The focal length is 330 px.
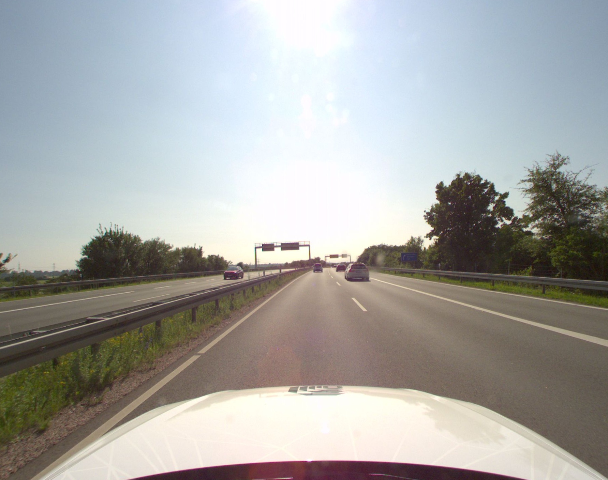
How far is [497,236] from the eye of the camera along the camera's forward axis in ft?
76.7

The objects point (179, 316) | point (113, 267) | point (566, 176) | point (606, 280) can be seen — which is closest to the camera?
point (179, 316)

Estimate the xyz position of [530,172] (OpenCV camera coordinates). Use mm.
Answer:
(12156, -3524, 17733)

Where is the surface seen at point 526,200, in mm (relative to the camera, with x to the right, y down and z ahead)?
(12686, -2163, 18719)

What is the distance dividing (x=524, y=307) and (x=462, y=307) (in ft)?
6.37

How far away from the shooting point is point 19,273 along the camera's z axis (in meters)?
32.8

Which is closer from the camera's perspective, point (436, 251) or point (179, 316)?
point (179, 316)

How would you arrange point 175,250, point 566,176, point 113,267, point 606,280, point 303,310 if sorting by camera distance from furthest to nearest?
point 175,250, point 113,267, point 566,176, point 606,280, point 303,310

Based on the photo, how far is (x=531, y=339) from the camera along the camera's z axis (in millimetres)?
6096

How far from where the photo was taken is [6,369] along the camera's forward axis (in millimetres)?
3276

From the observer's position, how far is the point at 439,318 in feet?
28.0

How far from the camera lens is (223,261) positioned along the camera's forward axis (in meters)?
73.2

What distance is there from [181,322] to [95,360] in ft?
12.4

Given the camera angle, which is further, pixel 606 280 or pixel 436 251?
pixel 436 251

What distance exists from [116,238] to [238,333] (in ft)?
112

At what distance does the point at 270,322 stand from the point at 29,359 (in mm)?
5346

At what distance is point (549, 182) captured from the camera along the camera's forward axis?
685 inches

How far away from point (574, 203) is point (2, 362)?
20.9 meters

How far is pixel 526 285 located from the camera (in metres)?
17.7

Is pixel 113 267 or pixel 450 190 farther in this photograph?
pixel 113 267

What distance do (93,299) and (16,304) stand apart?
319cm

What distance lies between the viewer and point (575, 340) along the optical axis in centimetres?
590

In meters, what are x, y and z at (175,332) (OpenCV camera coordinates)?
(-2.69, 1.93, 6.87)
